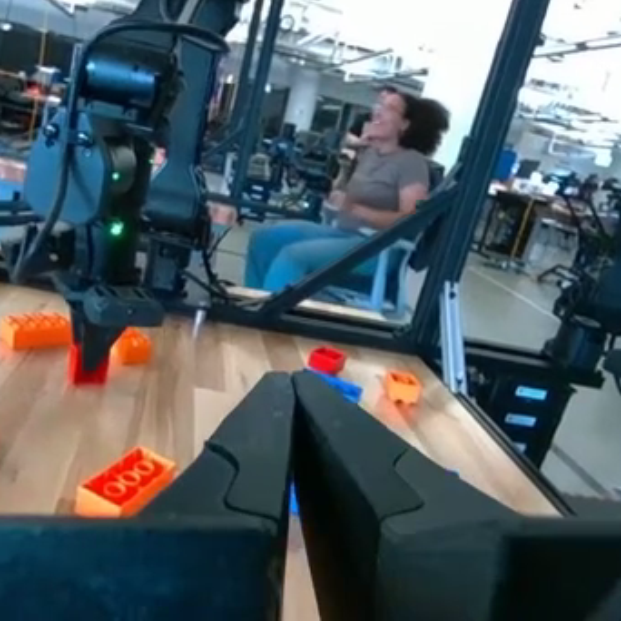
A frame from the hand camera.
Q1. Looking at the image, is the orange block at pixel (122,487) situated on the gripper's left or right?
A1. left

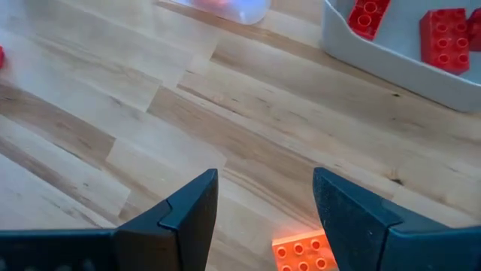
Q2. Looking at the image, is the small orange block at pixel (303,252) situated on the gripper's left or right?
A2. right

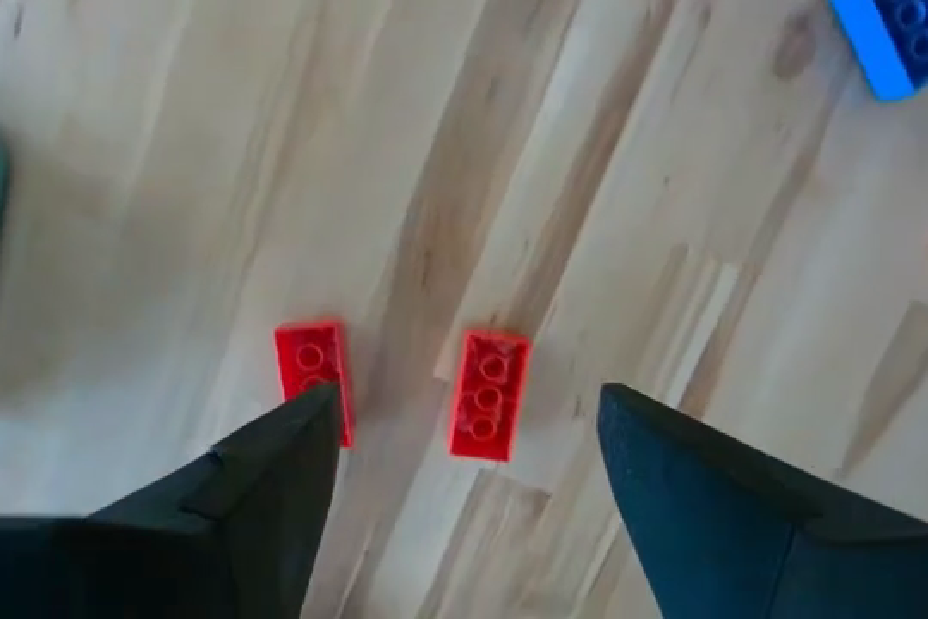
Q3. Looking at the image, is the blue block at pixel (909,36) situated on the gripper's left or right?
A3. right

